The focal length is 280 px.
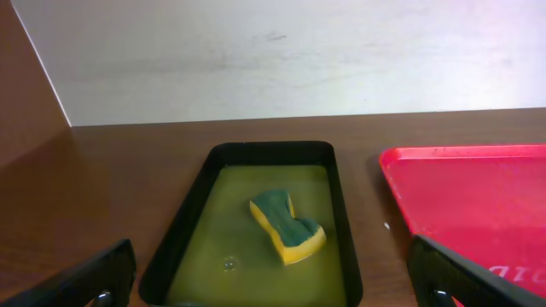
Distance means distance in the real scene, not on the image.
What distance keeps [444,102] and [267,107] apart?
0.379 metres

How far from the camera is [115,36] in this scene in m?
0.558

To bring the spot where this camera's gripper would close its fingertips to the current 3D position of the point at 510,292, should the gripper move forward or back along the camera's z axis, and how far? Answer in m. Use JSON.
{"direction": "back", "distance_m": 0.036}

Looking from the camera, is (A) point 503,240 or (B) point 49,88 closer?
(A) point 503,240

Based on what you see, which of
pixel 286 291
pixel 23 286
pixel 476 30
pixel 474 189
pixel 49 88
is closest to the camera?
pixel 286 291

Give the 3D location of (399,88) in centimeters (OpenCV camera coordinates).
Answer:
(26.3, -13.8, 57.7)

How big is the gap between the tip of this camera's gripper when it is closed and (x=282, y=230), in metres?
0.205

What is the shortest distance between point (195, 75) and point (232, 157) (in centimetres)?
24.0

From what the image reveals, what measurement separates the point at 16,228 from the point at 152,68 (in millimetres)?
366

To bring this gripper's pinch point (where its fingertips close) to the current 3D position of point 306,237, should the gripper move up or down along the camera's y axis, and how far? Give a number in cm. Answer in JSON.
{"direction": "down", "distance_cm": 5.1}

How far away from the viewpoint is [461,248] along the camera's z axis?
29.0 cm

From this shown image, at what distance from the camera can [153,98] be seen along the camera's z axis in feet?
2.044

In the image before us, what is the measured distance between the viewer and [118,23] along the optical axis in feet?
1.789

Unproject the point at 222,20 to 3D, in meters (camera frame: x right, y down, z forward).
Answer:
(-0.099, -0.258, 0.529)

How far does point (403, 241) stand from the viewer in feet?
1.004

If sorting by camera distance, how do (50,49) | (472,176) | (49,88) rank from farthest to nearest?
(49,88)
(50,49)
(472,176)

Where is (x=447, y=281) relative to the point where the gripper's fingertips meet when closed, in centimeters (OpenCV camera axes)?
(4.8, 0.1, -2.1)

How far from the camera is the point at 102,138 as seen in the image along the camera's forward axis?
60.5 cm

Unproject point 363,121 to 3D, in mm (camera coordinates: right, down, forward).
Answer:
(187, -69, 583)

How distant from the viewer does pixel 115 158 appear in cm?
52.3

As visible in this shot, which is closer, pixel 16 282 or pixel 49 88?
pixel 16 282

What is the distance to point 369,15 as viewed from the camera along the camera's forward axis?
1.670 ft

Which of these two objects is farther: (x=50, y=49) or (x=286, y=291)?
(x=50, y=49)

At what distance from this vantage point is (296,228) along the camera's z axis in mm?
292

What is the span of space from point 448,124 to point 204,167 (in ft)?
1.558

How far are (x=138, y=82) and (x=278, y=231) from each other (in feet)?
1.621

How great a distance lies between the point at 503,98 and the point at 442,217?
420mm
